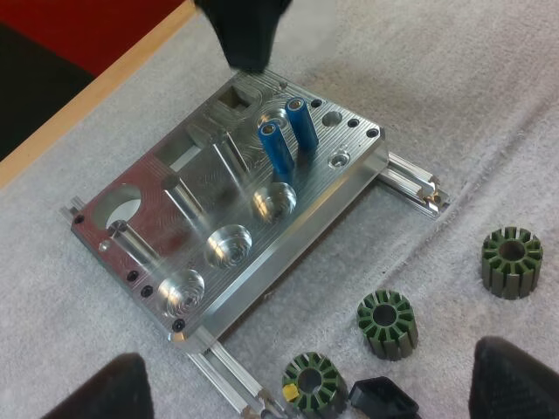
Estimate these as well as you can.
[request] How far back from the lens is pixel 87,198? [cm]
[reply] Roughly 55.4 cm.
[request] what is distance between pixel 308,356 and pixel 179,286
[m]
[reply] Roughly 0.112 m.
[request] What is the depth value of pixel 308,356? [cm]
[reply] Roughly 36.5 cm.
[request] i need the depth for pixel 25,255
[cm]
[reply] Roughly 53.7 cm.
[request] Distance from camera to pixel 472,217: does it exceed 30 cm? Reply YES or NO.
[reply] YES.
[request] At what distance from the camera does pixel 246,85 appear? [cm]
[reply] Roughly 50.6 cm.
